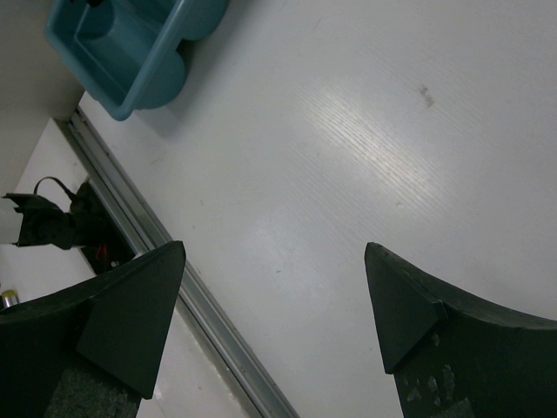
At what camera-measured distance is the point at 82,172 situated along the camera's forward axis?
663mm

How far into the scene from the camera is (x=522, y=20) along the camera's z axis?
0.33 m

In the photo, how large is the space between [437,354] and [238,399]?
0.47 metres

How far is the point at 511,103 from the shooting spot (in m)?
0.34

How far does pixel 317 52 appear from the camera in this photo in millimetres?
438

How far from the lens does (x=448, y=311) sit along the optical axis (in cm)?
7.6

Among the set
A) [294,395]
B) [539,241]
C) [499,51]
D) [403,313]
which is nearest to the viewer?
[403,313]

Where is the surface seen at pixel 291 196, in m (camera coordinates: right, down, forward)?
(0.007, -0.013, 0.447)

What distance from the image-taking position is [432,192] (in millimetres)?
366

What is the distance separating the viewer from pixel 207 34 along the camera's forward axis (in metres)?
0.51

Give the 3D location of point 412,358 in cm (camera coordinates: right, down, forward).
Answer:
(3.5, 4.2, 9.4)

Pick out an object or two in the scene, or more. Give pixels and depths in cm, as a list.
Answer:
- metal rail (209,322): 50.5 cm

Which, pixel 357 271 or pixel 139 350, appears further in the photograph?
pixel 357 271

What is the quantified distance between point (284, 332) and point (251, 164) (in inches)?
9.08

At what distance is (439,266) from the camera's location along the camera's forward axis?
1.181 feet

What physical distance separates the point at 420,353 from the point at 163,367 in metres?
0.55

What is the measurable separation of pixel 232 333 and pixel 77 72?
472 millimetres

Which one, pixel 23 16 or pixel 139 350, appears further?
pixel 23 16
